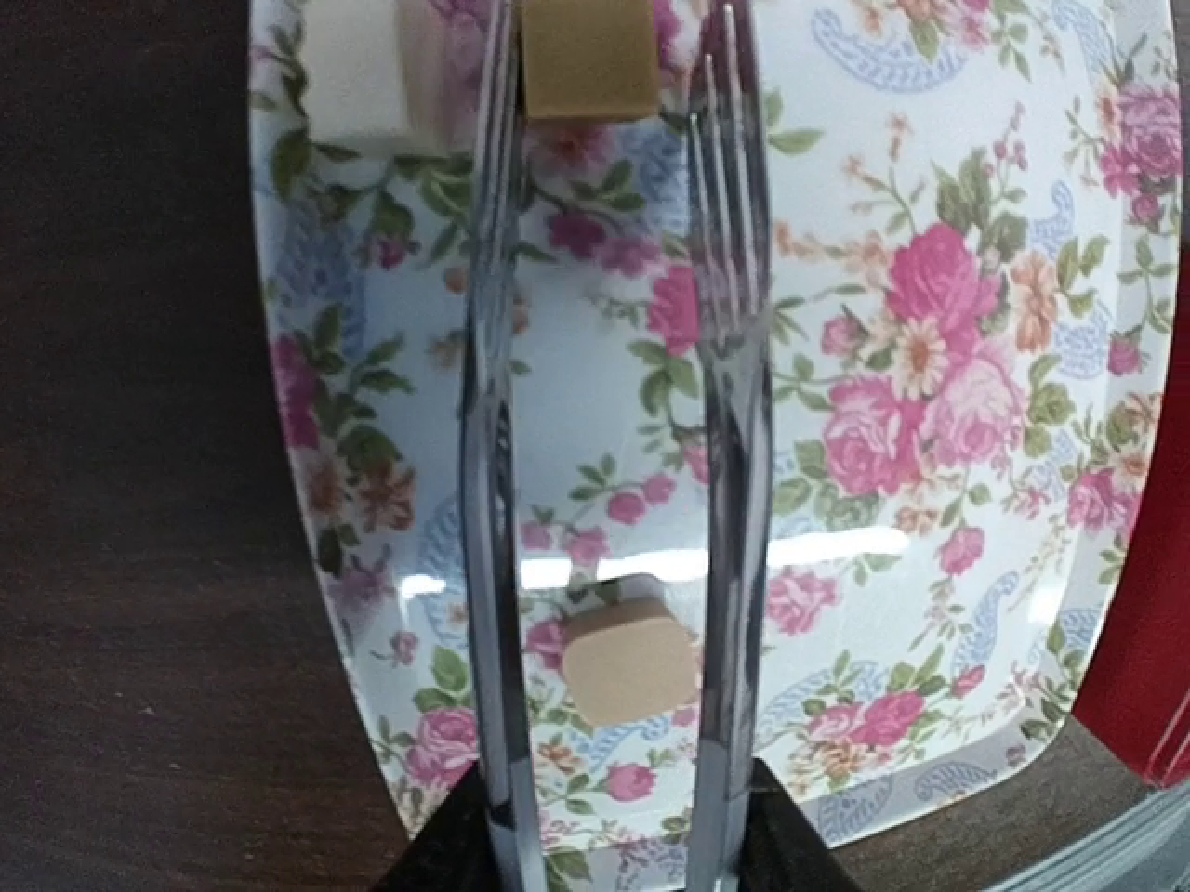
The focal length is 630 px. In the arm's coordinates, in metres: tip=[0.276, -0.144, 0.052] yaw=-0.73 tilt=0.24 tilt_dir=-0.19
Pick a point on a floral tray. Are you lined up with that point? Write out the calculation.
Floral tray: at (977, 153)
Going straight down, the gripper lands at: (585, 676)
Offset right in the picture ~ 0.089 m
Offset up in the picture ~ 0.112 m
Picture right, in the arm's axes = (cos(yaw), sin(yaw)) = (cos(-0.73), sin(-0.73)) = (0.745, -0.667)
Picture up, in the arm's axes = (-sin(yaw), cos(yaw)) = (0.667, 0.745)
Move = offset right * picture right + offset up * picture up = 0.089 * (0.745, -0.667) + 0.112 * (0.667, 0.745) = (0.141, 0.024) m
Goal = tip + move = (0.276, -0.144) + (0.141, 0.024) = (0.417, -0.120) m
Length of the move = sqrt(0.141**2 + 0.024**2) = 0.143 m
Lined up (within 0.02 m)? 0.143 >= 0.02, so no
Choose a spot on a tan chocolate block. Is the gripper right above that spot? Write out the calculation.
Tan chocolate block: at (588, 51)
Going straight down, the gripper lands at: (585, 676)
Offset right in the picture ~ -0.002 m
Offset up in the picture ~ 0.111 m
Picture right, in the arm's axes = (cos(yaw), sin(yaw)) = (cos(-0.73), sin(-0.73)) = (0.745, -0.667)
Picture up, in the arm's axes = (-sin(yaw), cos(yaw)) = (0.667, 0.745)
Move = offset right * picture right + offset up * picture up = -0.002 * (0.745, -0.667) + 0.111 * (0.667, 0.745) = (0.073, 0.084) m
Goal = tip + move = (0.276, -0.144) + (0.073, 0.084) = (0.349, -0.060) m
Length of the move = sqrt(0.073**2 + 0.084**2) = 0.111 m
Lined up (within 0.02 m)? 0.111 >= 0.02, so no
